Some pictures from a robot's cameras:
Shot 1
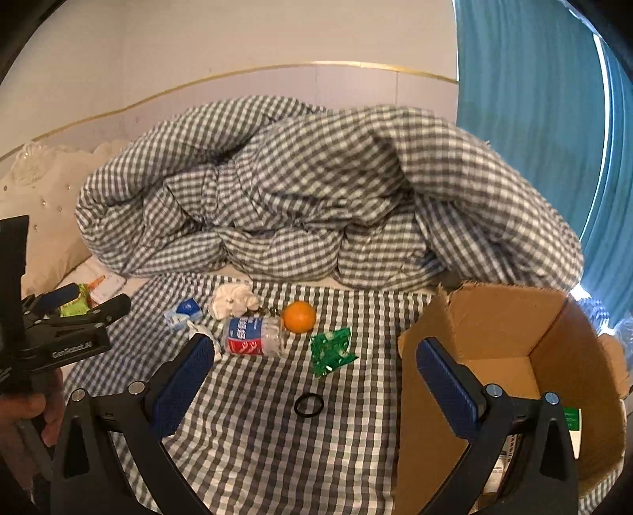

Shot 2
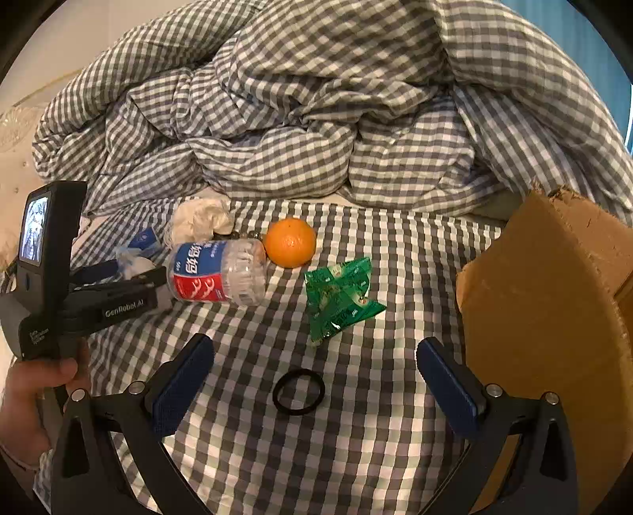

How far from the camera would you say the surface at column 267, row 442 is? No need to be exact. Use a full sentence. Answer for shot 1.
Measured from the camera, the surface at column 267, row 442 is 24 cm away.
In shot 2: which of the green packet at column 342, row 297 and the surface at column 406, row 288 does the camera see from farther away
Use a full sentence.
Between the green packet at column 342, row 297 and the surface at column 406, row 288, the object deeper in the scene is the surface at column 406, row 288.
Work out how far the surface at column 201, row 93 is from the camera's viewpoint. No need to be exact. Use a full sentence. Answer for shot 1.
The z-distance from the camera to the surface at column 201, row 93 is 101 cm.
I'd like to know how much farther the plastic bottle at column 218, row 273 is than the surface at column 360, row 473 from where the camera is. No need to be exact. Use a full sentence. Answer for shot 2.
Seen from the camera, the plastic bottle at column 218, row 273 lies further off than the surface at column 360, row 473 by about 7 cm.
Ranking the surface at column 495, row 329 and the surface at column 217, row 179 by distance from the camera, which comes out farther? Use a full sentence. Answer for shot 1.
Comparing the surface at column 495, row 329 with the surface at column 217, row 179, the object at greater depth is the surface at column 217, row 179.
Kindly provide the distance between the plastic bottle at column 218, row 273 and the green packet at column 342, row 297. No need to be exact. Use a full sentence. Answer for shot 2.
distance from the plastic bottle at column 218, row 273 to the green packet at column 342, row 297 is roughly 11 cm
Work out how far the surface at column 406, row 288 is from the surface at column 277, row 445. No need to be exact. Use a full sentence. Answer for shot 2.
The direct distance between the surface at column 406, row 288 and the surface at column 277, row 445 works out to 19 cm.
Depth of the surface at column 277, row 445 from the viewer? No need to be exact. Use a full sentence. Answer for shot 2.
The surface at column 277, row 445 has a depth from the camera of 14 cm.
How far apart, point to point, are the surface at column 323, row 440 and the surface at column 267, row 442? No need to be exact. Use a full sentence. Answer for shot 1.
A string stretched from the surface at column 323, row 440 to the surface at column 267, row 442 would measure 7 cm.
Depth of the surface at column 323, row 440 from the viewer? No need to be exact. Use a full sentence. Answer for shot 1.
Looking through the camera, the surface at column 323, row 440 is about 25 cm away.
